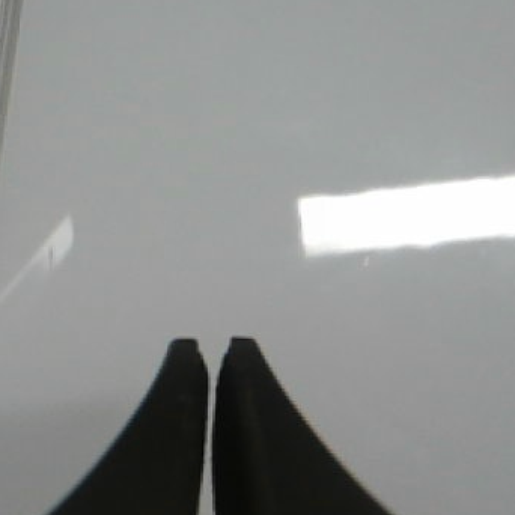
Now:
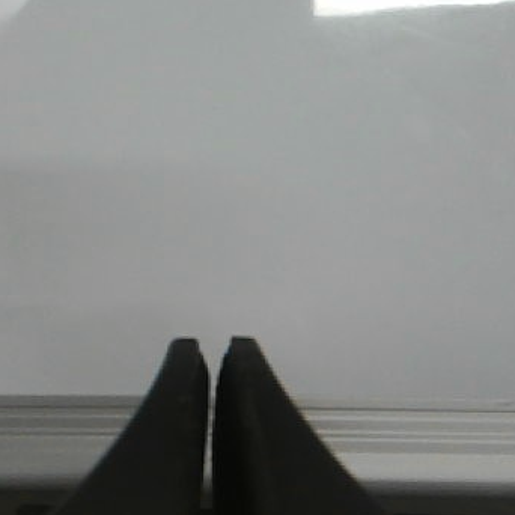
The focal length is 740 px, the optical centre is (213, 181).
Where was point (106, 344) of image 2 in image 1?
out of view
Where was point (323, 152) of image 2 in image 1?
hidden
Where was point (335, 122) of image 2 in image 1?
hidden
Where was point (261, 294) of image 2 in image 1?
out of view
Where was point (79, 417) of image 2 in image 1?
out of view
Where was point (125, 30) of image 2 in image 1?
[120, 365]
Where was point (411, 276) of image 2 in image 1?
out of view
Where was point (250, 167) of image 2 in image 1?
hidden
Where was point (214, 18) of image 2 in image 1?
hidden
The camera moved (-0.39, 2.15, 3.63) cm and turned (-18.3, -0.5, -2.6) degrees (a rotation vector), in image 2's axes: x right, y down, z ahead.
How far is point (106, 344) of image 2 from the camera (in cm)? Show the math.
Match in image 1: out of view, so can't triangulate
Depth by eye ≈ 18.4 cm
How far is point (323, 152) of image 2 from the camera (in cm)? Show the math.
Match in image 1: hidden, so can't triangulate
Depth by eye ≈ 18.9 cm
